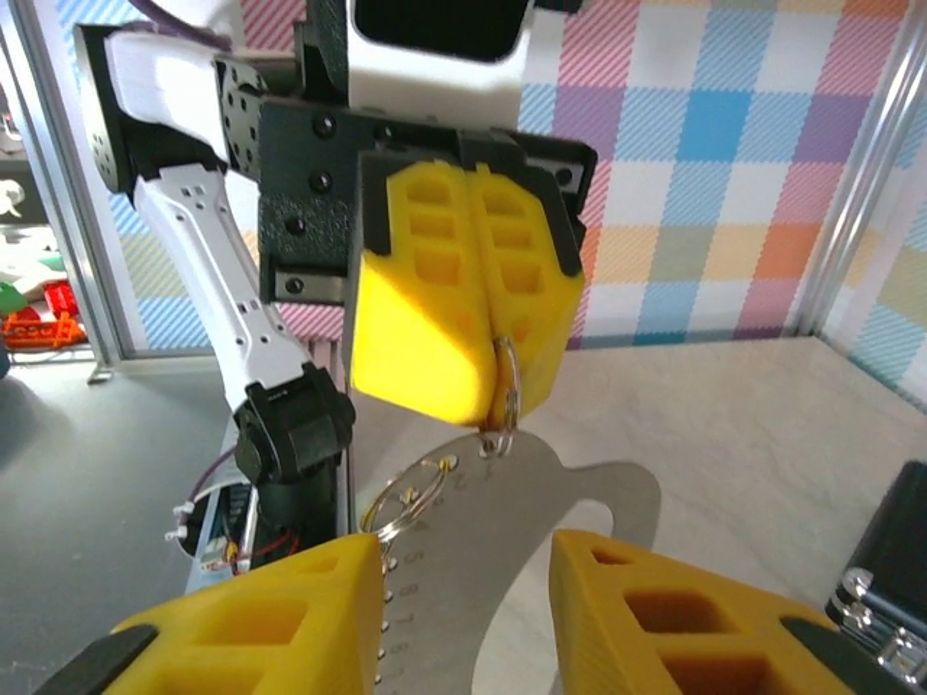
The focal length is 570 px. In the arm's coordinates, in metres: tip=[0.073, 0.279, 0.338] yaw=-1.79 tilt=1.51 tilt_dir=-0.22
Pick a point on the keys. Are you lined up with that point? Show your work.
Keys: pixel (539, 510)
Where the gripper would land if it went straight down: below the image
Error right in the image ≈ 0.019 m
Error up in the image ≈ 0.035 m
Image right, in the arm's axes = (cos(yaw), sin(yaw)) = (cos(-1.79), sin(-1.79)) = (-0.217, -0.976)
Image up, in the arm's axes = (-sin(yaw), cos(yaw)) = (0.976, -0.217)
Move = error right × image right + error up × image up = 0.019 × (-0.217, -0.976) + 0.035 × (0.976, -0.217) = (0.030, -0.026) m
Goal = tip + move = (0.073, 0.279) + (0.030, -0.026) = (0.103, 0.253) m
Length of the move = √(0.030² + (-0.026)²) = 0.040 m
Lined up (within 0.02 m)? 0.040 ≥ 0.02, so no
